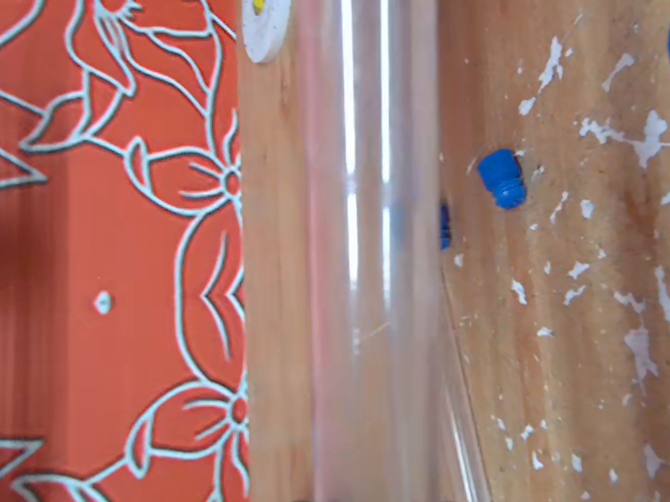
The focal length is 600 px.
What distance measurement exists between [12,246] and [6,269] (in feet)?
0.068

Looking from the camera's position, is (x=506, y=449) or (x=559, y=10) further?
(x=506, y=449)

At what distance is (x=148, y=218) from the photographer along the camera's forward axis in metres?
0.655

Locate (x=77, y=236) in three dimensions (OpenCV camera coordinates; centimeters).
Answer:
(-25.3, -1.7, 62.8)

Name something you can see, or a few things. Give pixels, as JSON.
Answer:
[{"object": "clear test tube", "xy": [366, 238]}]

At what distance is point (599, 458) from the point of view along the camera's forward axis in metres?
0.211

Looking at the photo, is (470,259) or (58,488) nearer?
(470,259)

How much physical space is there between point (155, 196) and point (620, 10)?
0.548 metres

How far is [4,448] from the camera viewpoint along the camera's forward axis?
0.590 meters

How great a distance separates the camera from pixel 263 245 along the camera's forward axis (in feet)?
1.905

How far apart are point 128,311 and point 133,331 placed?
0.019 m

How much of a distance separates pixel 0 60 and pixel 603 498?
0.637 m

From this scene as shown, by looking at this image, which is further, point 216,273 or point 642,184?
point 216,273

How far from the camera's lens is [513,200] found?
0.239m

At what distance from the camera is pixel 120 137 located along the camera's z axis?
651mm

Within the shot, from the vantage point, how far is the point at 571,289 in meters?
0.219

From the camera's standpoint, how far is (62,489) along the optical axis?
23.86 inches

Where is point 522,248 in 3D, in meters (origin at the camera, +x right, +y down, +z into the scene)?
(0.078, -0.002, 0.243)
